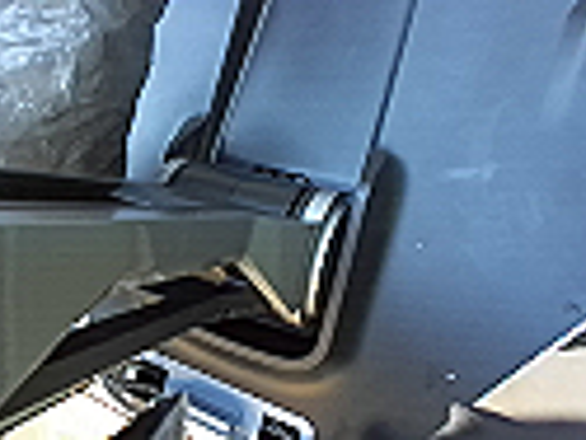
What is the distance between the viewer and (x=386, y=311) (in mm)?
410

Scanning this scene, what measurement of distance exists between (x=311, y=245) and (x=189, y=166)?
19.2 cm

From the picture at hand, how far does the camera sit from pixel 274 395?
450 millimetres

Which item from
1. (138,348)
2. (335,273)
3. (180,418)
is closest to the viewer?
(180,418)

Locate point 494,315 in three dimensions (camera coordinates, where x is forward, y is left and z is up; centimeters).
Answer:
(39.6, -18.1, -8.7)

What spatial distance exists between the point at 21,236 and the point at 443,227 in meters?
0.36

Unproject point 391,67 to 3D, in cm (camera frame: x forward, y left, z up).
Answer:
(42.6, -9.6, 15.1)

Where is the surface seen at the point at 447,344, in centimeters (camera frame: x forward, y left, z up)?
(39.9, -14.1, -11.4)

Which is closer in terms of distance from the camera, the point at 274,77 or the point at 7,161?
the point at 7,161

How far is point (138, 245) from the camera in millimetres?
171

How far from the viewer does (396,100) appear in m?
0.42

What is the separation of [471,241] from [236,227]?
25.4 cm

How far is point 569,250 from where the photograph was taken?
0.39 metres

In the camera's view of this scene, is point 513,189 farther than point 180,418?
Yes

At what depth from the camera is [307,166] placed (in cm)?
43.9

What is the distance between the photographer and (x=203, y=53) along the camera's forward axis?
484 millimetres

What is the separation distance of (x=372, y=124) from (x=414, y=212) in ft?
0.31

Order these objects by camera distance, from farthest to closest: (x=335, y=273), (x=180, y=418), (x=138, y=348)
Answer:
(x=335, y=273) > (x=138, y=348) > (x=180, y=418)

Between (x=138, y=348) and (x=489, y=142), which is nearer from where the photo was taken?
(x=138, y=348)

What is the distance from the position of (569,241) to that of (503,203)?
6.1 centimetres

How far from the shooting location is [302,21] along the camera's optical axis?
47.1 cm

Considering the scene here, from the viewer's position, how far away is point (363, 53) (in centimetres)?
44.2

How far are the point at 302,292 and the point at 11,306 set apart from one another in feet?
0.76
